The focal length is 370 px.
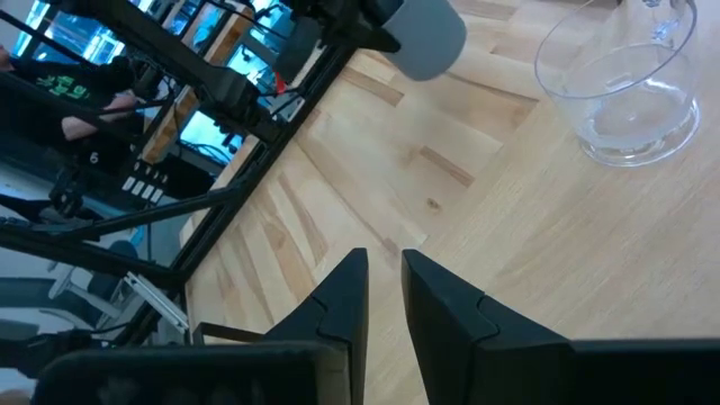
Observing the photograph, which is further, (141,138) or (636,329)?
(141,138)

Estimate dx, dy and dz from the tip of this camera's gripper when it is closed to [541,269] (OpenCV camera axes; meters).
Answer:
(0.116, 0.028, 0.142)

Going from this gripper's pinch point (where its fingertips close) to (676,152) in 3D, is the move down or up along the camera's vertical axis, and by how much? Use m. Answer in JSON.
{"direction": "up", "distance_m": 0.049}

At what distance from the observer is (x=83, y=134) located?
1.669 m

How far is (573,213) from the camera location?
253 millimetres

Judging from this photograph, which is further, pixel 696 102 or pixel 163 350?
pixel 696 102

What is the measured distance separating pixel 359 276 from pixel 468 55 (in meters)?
0.442

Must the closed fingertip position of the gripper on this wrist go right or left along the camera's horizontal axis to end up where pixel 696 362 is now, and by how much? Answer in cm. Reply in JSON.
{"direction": "right", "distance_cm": 2.3}

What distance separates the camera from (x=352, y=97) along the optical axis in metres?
0.601

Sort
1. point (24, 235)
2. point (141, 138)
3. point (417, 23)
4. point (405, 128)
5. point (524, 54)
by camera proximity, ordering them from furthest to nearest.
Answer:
point (141, 138)
point (24, 235)
point (405, 128)
point (524, 54)
point (417, 23)

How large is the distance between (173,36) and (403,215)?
42.7cm

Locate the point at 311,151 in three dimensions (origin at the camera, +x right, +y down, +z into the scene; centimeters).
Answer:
(-7.9, -8.5, 62.1)

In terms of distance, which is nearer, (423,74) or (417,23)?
(417,23)

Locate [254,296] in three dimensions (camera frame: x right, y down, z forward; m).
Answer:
(-0.156, 0.144, 0.555)

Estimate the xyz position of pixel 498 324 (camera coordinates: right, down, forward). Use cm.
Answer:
(2.5, 2.2, 6.5)

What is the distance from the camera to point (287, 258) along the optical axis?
0.539 m

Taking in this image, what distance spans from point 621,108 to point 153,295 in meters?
0.739

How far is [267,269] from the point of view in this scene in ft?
1.852

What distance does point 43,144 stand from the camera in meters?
1.605

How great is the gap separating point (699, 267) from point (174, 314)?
725 millimetres

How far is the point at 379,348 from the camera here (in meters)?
0.313

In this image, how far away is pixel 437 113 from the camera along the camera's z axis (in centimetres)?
45.1

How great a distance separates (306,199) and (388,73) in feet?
0.755

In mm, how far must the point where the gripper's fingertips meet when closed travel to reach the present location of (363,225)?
348

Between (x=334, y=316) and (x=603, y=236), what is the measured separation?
0.766ft

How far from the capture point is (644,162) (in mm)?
236

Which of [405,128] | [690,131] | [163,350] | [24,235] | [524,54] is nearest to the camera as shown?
[163,350]
